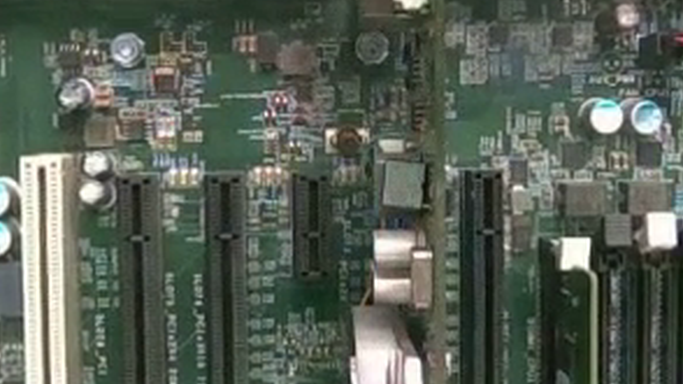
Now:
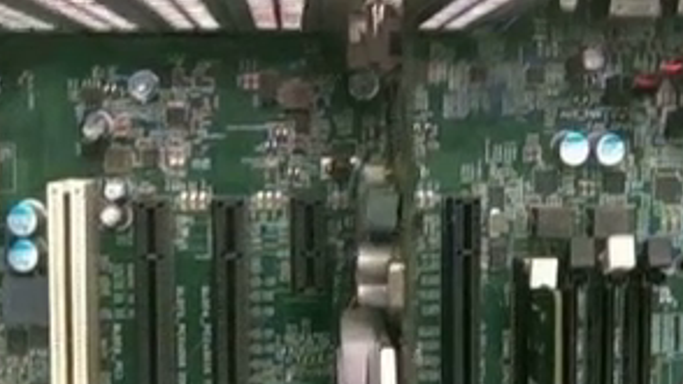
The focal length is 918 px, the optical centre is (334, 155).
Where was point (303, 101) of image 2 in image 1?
[305, 65]
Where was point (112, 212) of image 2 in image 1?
[93, 189]
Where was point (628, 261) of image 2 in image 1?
[669, 240]
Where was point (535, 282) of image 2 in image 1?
[566, 264]
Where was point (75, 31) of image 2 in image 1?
out of view
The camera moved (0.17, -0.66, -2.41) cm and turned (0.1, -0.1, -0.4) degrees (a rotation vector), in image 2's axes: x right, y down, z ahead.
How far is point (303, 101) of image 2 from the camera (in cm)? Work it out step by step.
In image 1: (305, 65)
Lens distortion: small
Without the rotation = (305, 65) rotated by (-0.1, 0.1, 0.4) degrees = (307, 66)
Parallax in y = 66 - 101 = -35 px
Pixels from centre = 66 - 155 = -89 px
Depth = (focal length × move down - pixels from centre × move ahead) / parallax = (918 × (-0.66) - (-89) × (-2.41)) / (-35) = (-605.88 - 214.49) / (-35) = -820.37 / (-35) = 23.4 cm
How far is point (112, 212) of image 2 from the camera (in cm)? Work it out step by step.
In image 1: (93, 189)
Lens distortion: small
Without the rotation = (93, 189) rotated by (-0.1, 0.1, 0.4) degrees = (94, 189)
Parallax in y = 189 - 212 = -23 px
Pixels from centre = 189 - 155 = 34 px
Depth = (focal length × move down - pixels from centre × move ahead) / parallax = (918 × (-0.66) - 34 × (-2.41)) / (-23) = (-605.88 - (-81.94)) / (-23) = -523.94 / (-23) = 22.8 cm
